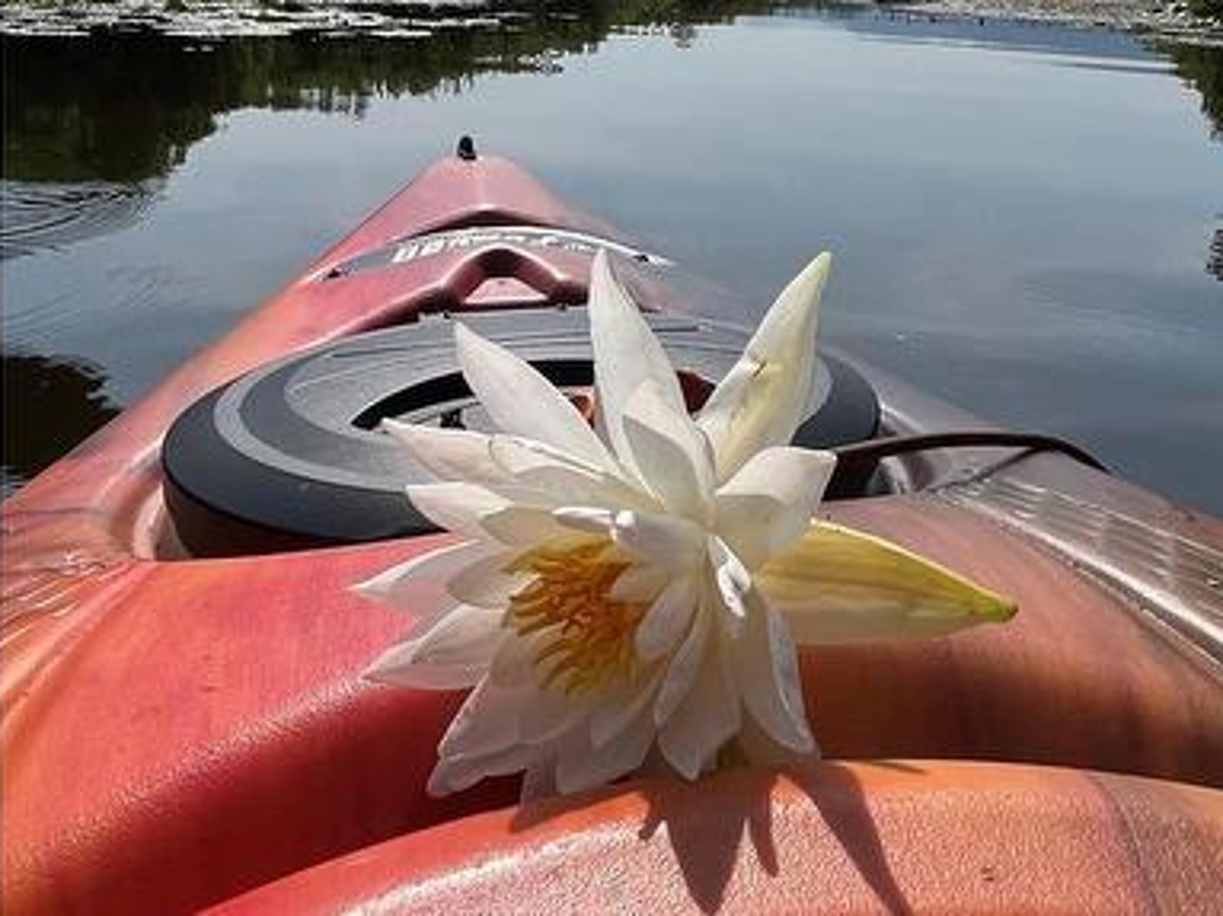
* **the white water lily flower span across:** 112 millimetres
